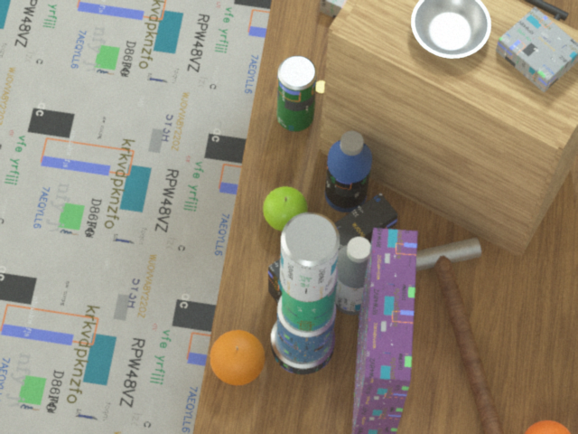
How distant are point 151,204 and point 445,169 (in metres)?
1.137

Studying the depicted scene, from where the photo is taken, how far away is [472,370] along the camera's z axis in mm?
2184

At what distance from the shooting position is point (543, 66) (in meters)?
1.977

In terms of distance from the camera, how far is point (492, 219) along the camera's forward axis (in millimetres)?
2220

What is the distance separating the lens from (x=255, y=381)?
2.198m

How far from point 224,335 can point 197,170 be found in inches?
43.44

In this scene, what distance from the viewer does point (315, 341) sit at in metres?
2.096

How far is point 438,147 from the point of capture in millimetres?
2130

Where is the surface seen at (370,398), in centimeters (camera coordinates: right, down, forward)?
(9.7, 21.5, 195.9)

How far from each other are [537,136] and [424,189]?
12.23 inches

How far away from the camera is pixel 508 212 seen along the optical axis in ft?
7.152

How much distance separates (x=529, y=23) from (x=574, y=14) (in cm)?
45.5

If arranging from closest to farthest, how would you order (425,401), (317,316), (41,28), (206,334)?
(317,316) → (425,401) → (206,334) → (41,28)

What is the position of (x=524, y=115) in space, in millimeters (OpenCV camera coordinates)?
(283, -122, 1984)

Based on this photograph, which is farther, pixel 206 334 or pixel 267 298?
pixel 206 334

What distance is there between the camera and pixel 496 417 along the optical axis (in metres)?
2.160

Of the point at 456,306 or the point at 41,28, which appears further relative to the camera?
the point at 41,28
